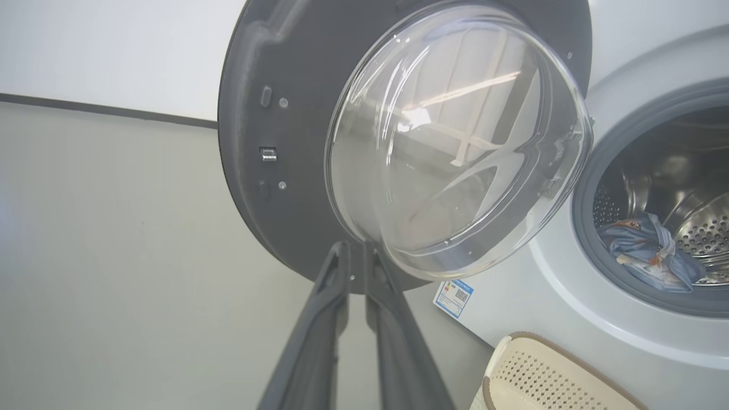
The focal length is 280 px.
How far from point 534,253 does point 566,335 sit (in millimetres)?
161

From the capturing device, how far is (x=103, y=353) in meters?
0.434

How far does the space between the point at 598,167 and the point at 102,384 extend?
0.828 meters

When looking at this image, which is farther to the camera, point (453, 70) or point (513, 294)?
point (513, 294)

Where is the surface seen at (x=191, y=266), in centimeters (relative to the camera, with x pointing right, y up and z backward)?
(-38.0, -15.0, -60.7)

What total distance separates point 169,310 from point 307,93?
1.762ft

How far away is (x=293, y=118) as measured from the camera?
0.746 ft

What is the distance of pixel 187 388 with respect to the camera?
0.425 metres

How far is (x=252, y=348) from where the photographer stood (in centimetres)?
50.2

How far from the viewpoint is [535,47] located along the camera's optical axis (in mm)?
215

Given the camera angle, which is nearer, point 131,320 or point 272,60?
point 272,60

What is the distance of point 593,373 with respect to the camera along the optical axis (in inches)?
18.34

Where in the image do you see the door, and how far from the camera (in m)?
[455, 143], 0.227 m

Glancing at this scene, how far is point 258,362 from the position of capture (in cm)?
48.4

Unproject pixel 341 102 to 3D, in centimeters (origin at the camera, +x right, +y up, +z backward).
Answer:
(-1.8, 7.7, -22.4)

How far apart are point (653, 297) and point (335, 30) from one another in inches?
22.88

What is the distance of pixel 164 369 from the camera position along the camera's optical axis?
0.440 m

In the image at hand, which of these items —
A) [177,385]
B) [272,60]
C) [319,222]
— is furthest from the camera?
[177,385]
